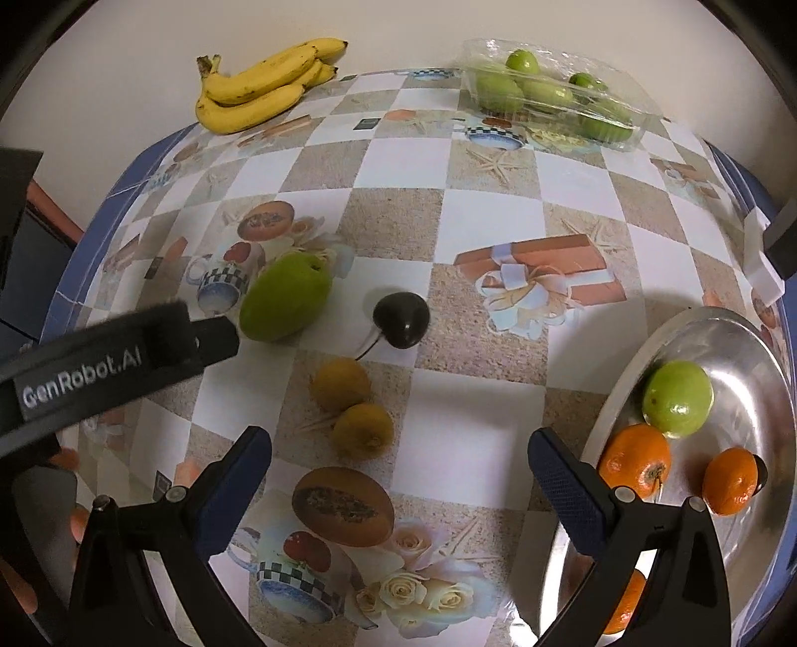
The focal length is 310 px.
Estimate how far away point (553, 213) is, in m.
0.165
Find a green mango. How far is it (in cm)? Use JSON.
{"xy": [286, 297], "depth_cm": 14.1}
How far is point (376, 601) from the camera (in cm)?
11.0
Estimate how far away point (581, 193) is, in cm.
16.9
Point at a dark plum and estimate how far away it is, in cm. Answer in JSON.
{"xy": [402, 319], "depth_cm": 13.9}
